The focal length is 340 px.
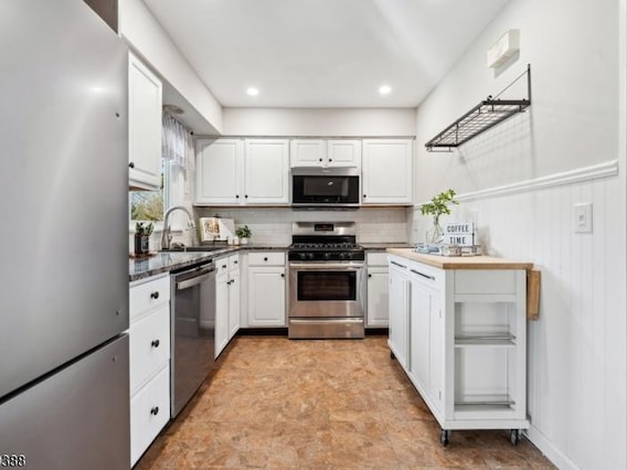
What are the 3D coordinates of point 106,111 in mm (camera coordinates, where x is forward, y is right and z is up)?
(987, -588, 350)

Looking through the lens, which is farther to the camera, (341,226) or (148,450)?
(341,226)

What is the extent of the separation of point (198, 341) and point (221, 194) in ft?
6.71

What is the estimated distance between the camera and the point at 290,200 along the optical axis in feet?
12.9

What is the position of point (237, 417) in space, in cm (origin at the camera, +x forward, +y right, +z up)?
(207, -45, -110)

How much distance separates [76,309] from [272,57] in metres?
2.51

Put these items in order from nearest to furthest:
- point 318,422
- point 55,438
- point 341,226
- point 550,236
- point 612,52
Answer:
point 55,438 → point 612,52 → point 550,236 → point 318,422 → point 341,226

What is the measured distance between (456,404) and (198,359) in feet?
5.25

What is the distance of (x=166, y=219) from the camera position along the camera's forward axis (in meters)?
3.06

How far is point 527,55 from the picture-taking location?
1863mm

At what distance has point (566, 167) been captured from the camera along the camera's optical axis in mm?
1547

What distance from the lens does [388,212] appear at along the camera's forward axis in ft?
13.9

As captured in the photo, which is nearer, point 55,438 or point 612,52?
point 55,438

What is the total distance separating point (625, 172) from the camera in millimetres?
1244

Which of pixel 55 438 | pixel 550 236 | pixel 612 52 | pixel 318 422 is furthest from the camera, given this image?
pixel 318 422

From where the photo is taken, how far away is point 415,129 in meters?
3.91

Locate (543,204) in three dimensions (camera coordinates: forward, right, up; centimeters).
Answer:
(170, 115, 15)

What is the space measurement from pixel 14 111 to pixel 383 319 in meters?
3.45

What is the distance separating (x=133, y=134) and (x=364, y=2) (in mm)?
1595

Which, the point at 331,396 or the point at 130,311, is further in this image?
the point at 331,396

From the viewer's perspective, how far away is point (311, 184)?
3903 mm

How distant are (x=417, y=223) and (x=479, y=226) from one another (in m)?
1.45

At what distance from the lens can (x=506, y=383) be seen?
6.07ft
